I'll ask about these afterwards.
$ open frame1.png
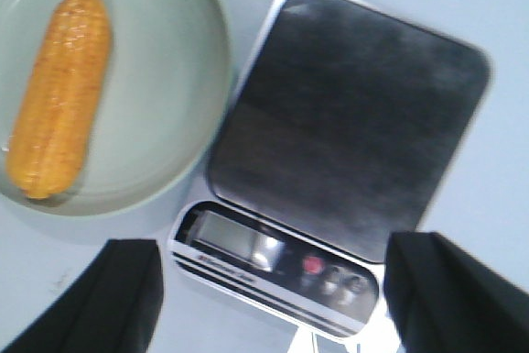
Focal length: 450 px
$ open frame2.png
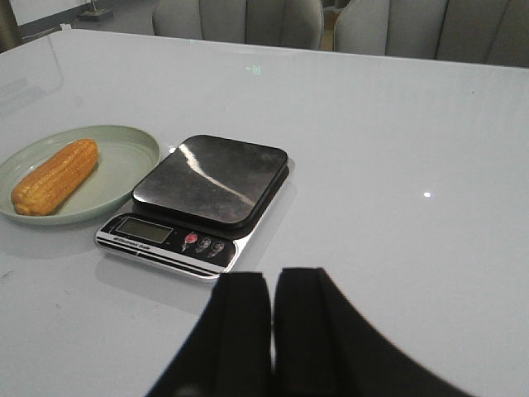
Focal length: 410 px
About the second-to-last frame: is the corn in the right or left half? Left
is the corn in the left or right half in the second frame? Left
